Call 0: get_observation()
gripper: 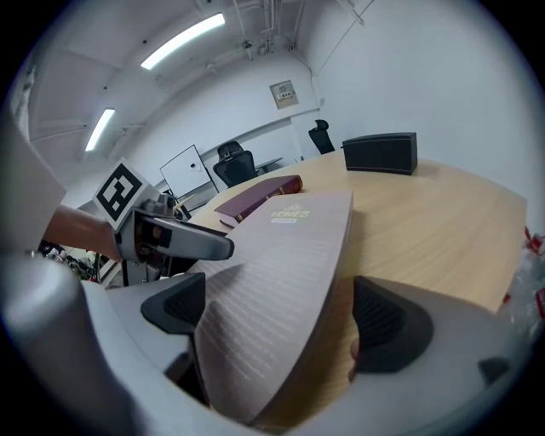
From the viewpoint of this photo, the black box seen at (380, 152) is 26.4 centimetres away.
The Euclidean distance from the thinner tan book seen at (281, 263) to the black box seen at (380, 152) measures 36.8 centimetres.
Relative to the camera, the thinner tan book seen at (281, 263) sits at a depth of 11.4 centimetres.
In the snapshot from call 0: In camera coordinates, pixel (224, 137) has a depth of 233.2 centimetres.
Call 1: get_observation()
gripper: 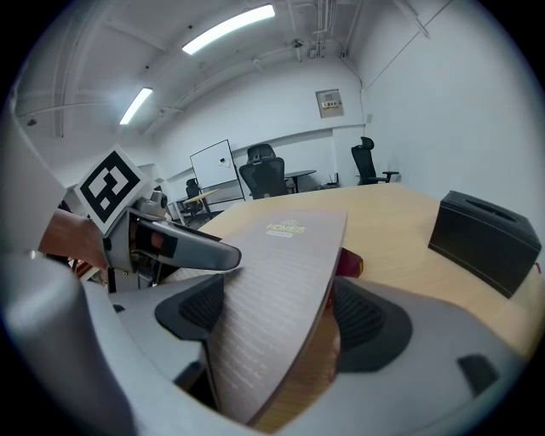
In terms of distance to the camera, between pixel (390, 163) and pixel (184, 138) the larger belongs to pixel (184, 138).
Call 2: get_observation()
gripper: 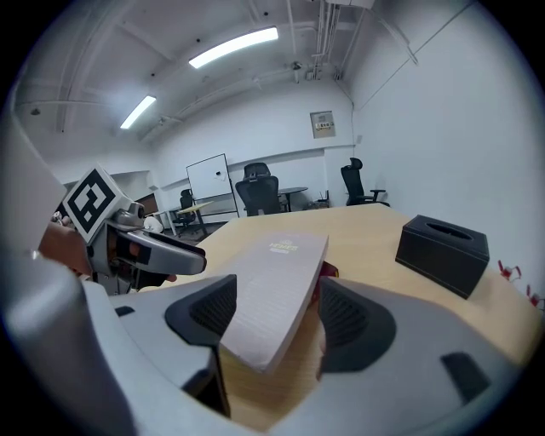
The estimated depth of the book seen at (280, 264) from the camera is 21.5 centimetres.
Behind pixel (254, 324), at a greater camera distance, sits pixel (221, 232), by 53.7 centimetres.
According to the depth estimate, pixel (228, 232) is 63.8 centimetres from the camera.
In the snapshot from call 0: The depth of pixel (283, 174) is 64.6 centimetres.
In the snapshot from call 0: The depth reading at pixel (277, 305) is 8.0 centimetres.
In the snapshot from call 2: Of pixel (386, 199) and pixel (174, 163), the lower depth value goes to pixel (386, 199).
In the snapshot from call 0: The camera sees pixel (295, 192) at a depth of 35.0 centimetres.
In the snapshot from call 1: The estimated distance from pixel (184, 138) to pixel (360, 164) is 394.3 centimetres.
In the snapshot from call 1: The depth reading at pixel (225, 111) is 220.2 centimetres.
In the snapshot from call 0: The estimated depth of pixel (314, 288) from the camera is 8.3 centimetres.
